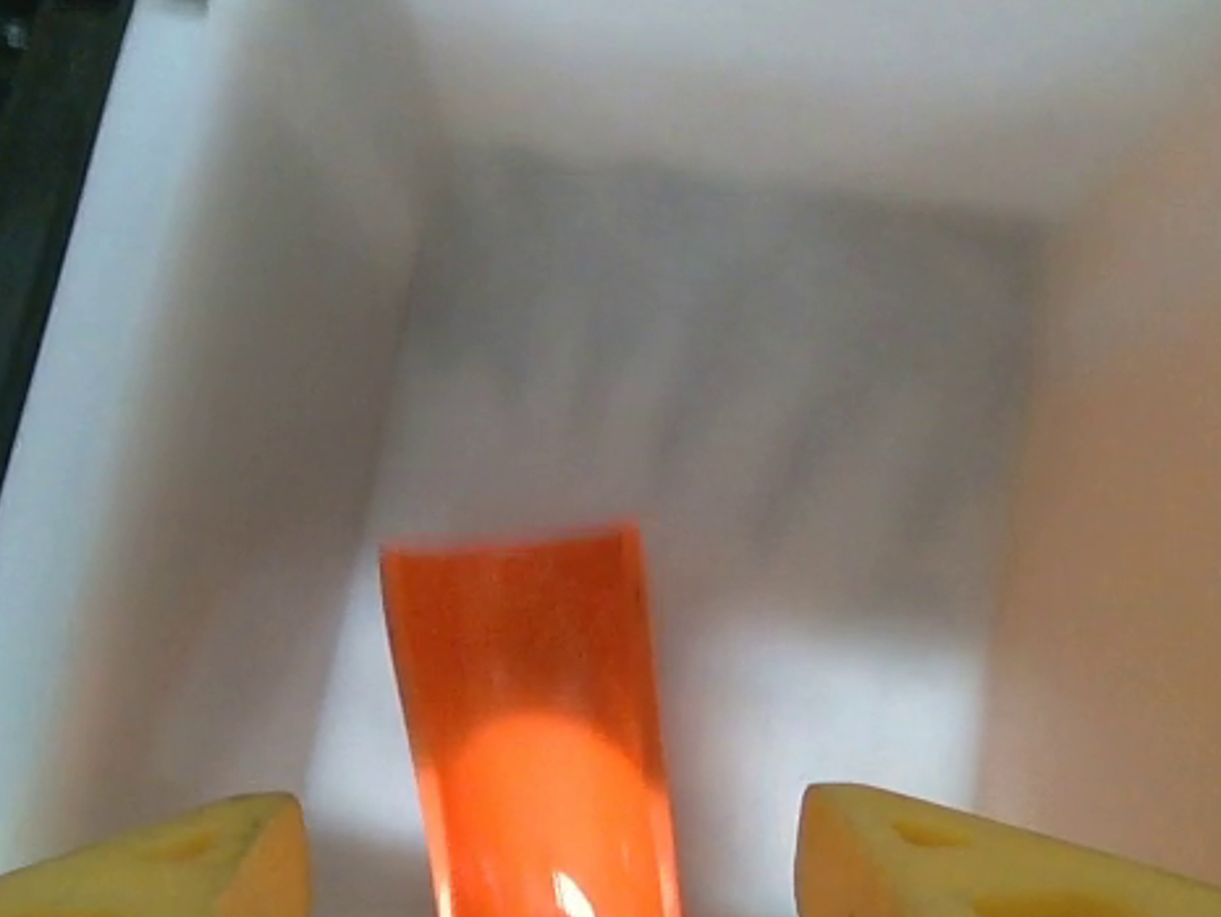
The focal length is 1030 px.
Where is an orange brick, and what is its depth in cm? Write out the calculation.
Location: (535, 789)
Endpoints: (421, 801), (666, 774)
Span in the image = sqrt((666 - 421)^2 + (801 - 774)^2) = 246 px
Actual span: about 3.1 cm
Depth = focal length * actual span / span in the image = 1030 * 3.1 / 246 = 13.0 cm
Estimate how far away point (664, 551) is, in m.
0.159
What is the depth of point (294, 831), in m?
0.089
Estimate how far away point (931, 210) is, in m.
0.163
